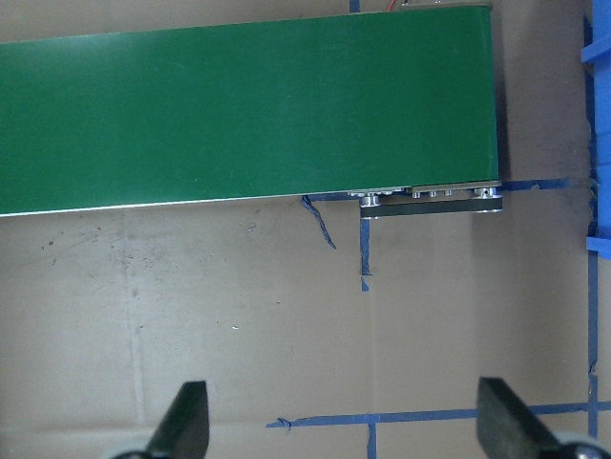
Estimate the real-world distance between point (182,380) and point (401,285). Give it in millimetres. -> roughly 253mm
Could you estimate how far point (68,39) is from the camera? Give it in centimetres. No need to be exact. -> roughly 38cm
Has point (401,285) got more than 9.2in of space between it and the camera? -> yes
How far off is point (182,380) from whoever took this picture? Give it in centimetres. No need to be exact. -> roughly 47cm
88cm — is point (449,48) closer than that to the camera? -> yes
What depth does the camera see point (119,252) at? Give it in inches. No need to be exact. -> roughly 18in
